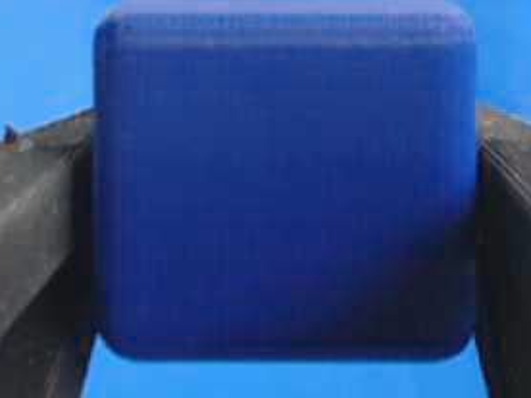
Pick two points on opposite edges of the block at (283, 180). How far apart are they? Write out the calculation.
Real span ~ 4.2 cm
Endpoints: (93, 180), (476, 180)
Span in the image = 476 - 93 = 383 px
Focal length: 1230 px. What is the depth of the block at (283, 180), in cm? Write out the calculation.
Depth = focal length * real span / span in the image = 1230 * 4.2 / 383 = 13.5 cm
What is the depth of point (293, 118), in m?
0.129
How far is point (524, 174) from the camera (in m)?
0.127
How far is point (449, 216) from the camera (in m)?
0.133
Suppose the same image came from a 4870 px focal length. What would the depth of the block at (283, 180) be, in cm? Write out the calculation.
Depth = focal length * real span / span in the image = 4870 * 4.2 / 383 = 53.4 cm
